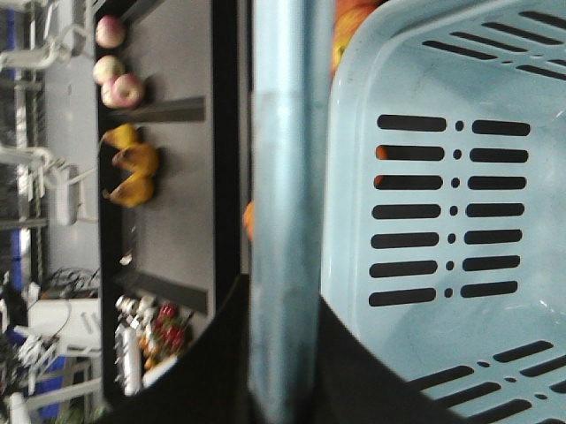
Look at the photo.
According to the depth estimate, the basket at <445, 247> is 272 mm from the camera.
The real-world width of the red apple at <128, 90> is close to 85 mm.
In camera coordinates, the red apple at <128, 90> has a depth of 1118 mm.
